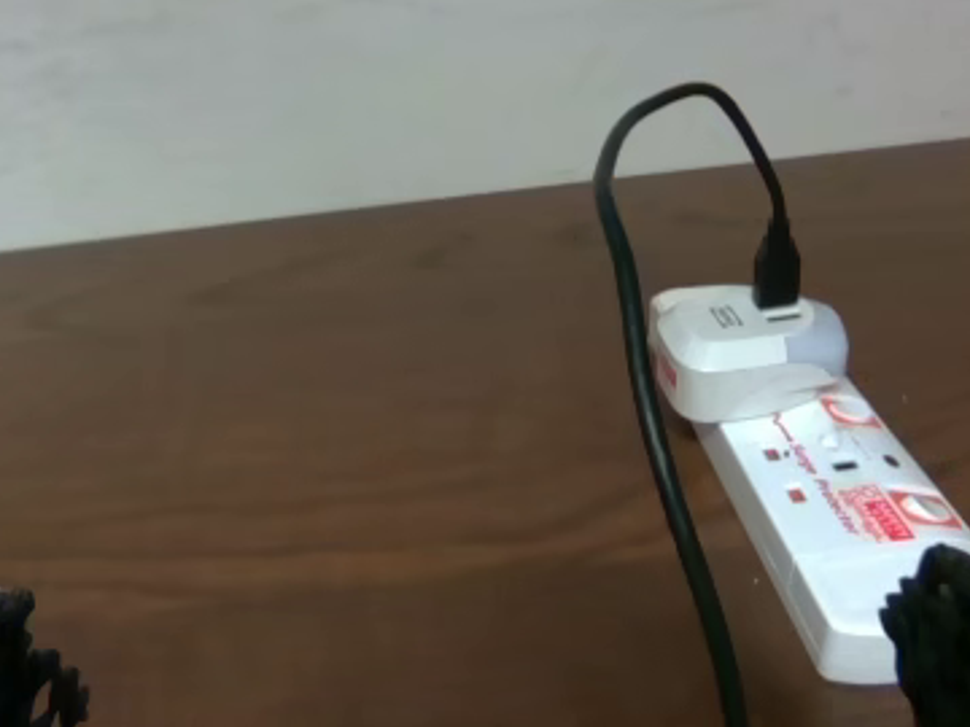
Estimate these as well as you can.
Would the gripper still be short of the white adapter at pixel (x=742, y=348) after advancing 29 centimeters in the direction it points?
no

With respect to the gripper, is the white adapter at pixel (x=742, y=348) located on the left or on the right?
right

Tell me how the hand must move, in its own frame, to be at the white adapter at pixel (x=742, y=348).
11.3 centimeters right, 7.1 centimeters down, 22.6 centimeters forward

